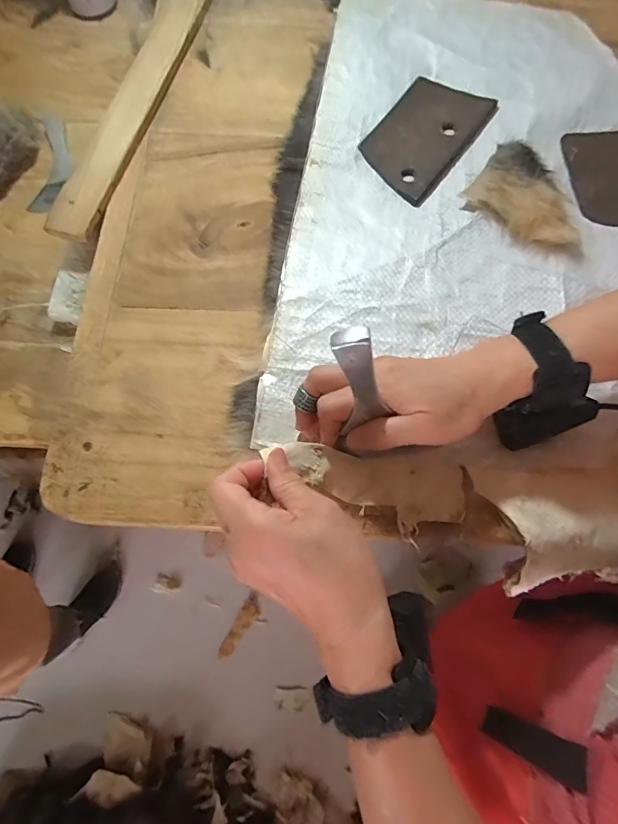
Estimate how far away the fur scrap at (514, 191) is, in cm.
44.5
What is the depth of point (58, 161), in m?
0.540
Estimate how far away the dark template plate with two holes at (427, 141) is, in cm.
48.8
